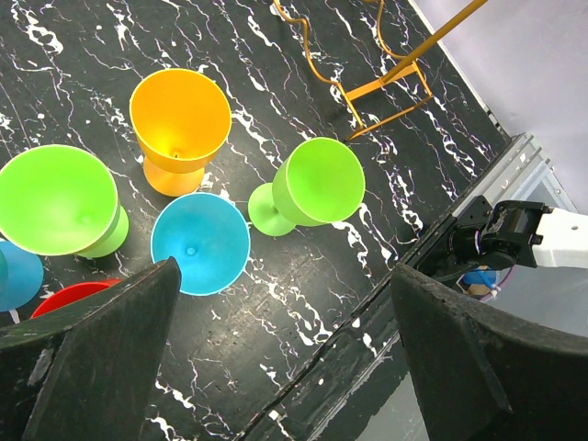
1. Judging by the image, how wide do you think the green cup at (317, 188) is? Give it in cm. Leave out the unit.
7.8
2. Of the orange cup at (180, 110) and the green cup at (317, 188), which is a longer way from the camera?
green cup
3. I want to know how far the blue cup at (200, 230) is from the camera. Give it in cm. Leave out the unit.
37.7
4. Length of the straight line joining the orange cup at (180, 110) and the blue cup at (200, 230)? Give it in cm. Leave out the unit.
12.1
